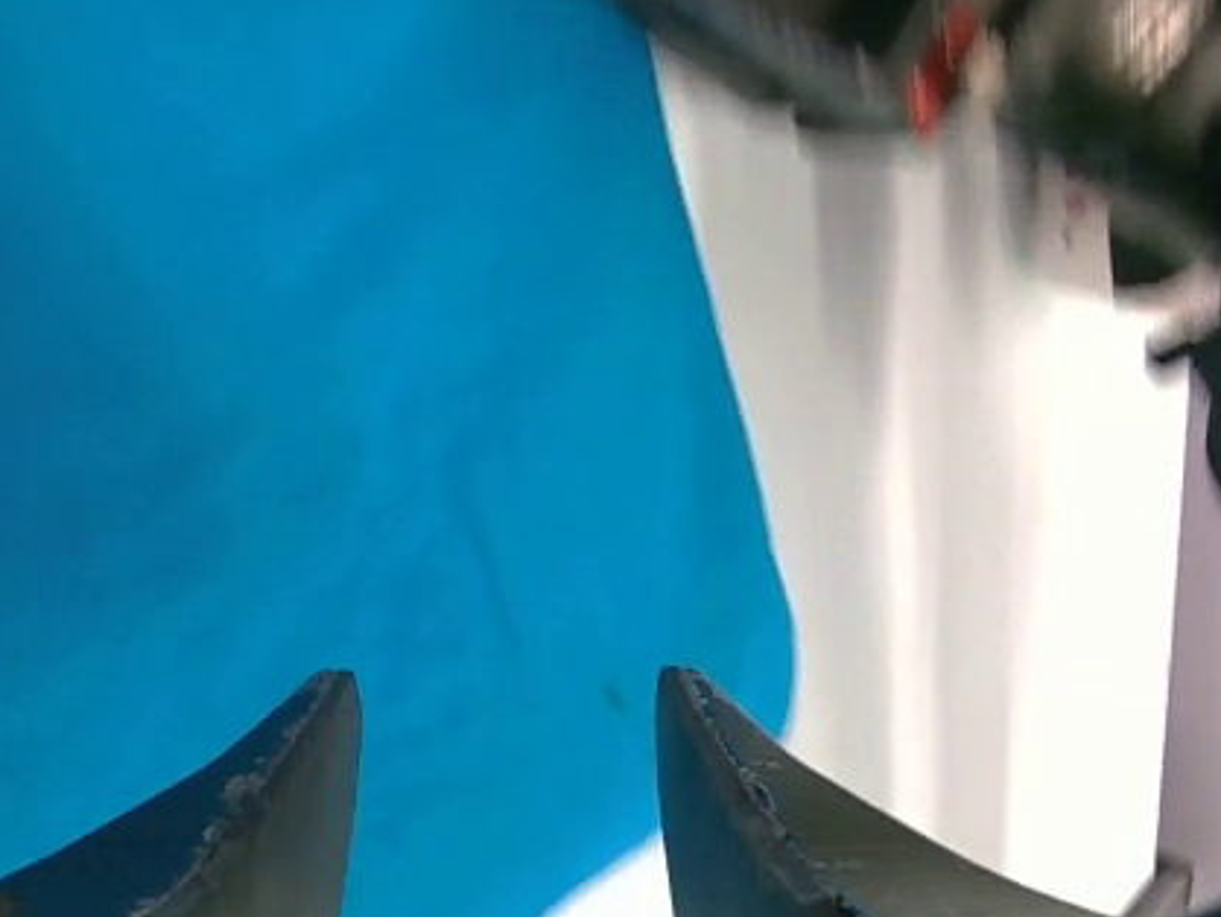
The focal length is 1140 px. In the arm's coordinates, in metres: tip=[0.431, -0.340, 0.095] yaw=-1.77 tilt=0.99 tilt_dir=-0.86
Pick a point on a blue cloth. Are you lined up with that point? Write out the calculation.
Blue cloth: at (97, 351)
Where the gripper would land, going straight down: (238, 621)
Gap right in the picture ≈ -0.021 m
Gap up in the picture ≈ 0.046 m
Picture right, in the arm's axes = (cos(yaw), sin(yaw)) = (cos(-1.77), sin(-1.77)) = (-0.198, -0.980)
Picture up, in the arm's axes = (-sin(yaw), cos(yaw)) = (0.980, -0.198)
Move = gap right * picture right + gap up * picture up = -0.021 * (-0.198, -0.980) + 0.046 * (0.980, -0.198) = (0.049, 0.011) m
Goal = tip + move = (0.431, -0.340) + (0.049, 0.011) = (0.480, -0.329) m
Distance to move = sqrt(0.049^2 + 0.011^2) = 0.050 m
Lined up (within 0.02 m)? 0.050 >= 0.02, so no
